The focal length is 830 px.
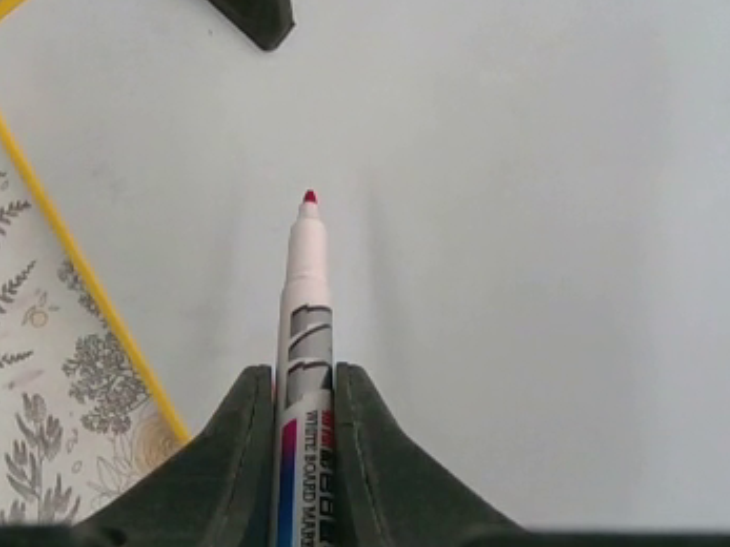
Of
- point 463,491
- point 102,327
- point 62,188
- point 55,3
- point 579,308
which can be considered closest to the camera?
point 463,491

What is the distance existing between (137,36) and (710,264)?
19.4 cm

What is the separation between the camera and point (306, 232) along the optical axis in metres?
0.172

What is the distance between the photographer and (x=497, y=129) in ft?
0.809

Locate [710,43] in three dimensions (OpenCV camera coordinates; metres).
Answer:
(0.090, -0.060, 0.222)

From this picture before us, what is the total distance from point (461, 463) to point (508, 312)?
6.1 cm

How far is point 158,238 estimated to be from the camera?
0.297 meters

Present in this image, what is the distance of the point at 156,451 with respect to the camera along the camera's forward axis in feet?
1.251

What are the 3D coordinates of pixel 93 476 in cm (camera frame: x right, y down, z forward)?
(-12.6, 9.4, 37.6)

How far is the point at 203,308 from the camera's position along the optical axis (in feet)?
0.991

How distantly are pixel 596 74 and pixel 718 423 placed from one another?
11.3 cm

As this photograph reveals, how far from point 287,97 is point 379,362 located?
9.6 centimetres

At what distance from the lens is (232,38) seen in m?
0.265

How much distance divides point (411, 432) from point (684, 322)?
0.099 m

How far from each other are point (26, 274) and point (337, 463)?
31.6 centimetres

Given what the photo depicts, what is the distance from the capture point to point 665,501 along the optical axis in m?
0.272

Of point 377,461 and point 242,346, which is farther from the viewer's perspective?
point 242,346

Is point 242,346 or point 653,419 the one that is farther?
point 242,346

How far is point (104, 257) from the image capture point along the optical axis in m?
0.307

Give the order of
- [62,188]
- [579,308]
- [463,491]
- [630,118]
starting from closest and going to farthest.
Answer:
1. [463,491]
2. [630,118]
3. [579,308]
4. [62,188]

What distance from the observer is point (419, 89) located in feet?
0.819

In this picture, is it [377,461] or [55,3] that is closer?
[377,461]

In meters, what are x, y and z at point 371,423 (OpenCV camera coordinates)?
(0.001, 0.021, 0.115)
